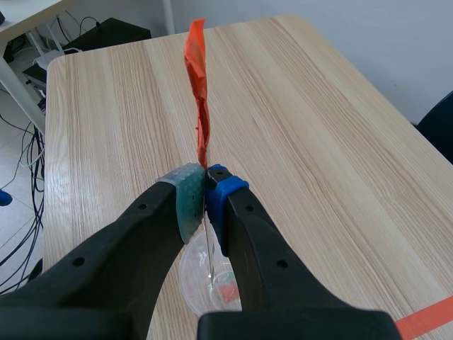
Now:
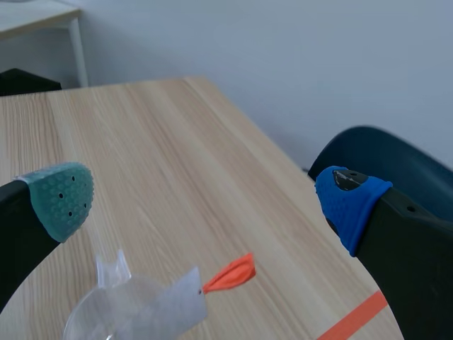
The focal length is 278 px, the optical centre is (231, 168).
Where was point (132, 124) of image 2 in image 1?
[223, 71]
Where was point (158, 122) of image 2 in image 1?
[249, 68]
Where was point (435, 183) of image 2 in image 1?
out of view
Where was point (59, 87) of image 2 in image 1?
[149, 34]
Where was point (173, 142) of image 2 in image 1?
[266, 90]
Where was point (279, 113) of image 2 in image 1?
[383, 56]
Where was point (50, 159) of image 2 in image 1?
[151, 106]
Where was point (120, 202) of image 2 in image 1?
[215, 151]
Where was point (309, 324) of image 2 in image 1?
[411, 294]
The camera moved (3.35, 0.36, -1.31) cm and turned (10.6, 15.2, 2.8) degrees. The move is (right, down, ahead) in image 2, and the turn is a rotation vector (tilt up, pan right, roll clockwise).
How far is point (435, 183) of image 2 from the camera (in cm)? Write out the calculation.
In image 1: out of view, so can't triangulate
Depth by eye ≈ 47.2 cm
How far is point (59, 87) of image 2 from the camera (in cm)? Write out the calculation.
In image 1: (149, 34)
Lens distortion: small
Without the rotation = (149, 34) rotated by (-10.6, -15.2, -2.8) degrees = (63, 87)
Disparity in x = 63 - 59 = 4 px, too small to triangulate
Depth by eye ≈ 114.8 cm
